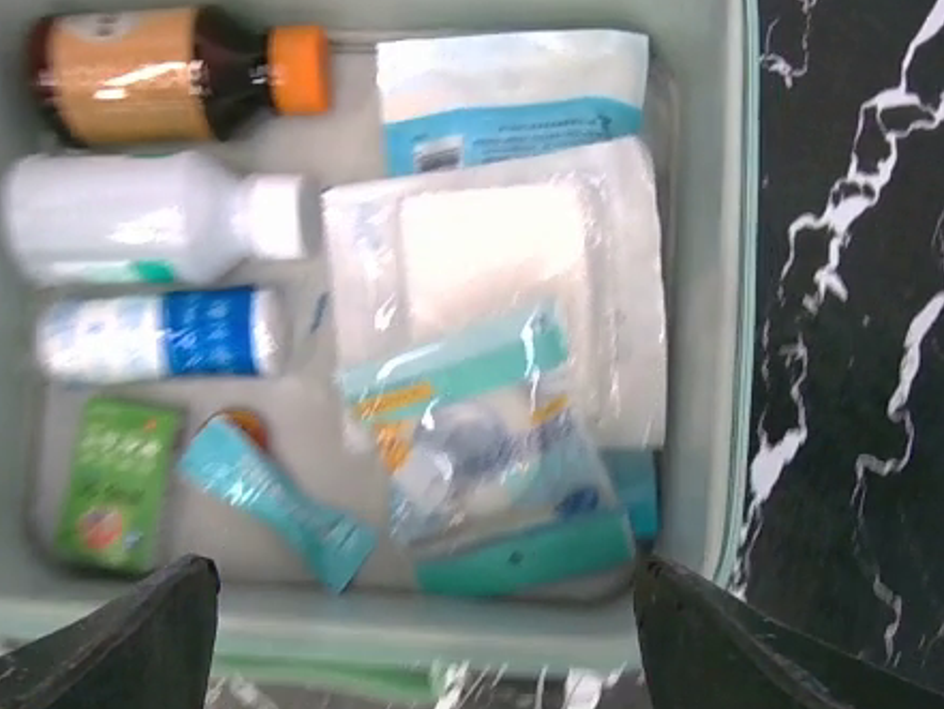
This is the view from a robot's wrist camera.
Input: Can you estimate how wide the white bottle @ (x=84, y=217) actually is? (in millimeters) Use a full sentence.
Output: The physical width of the white bottle @ (x=84, y=217) comes out to 41 millimeters.
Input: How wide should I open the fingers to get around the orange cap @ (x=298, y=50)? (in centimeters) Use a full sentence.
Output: The width across the orange cap @ (x=298, y=50) works out to 2.0 centimeters.
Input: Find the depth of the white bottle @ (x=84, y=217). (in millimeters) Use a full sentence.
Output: From the lens, the white bottle @ (x=84, y=217) is about 281 millimeters away.
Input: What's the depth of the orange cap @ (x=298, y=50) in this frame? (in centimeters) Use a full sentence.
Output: The range from the camera to the orange cap @ (x=298, y=50) is 28.1 centimeters.
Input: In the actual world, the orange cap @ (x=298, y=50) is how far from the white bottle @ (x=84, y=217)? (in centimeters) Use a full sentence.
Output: The real-world distance between the orange cap @ (x=298, y=50) and the white bottle @ (x=84, y=217) is approximately 9.1 centimeters.
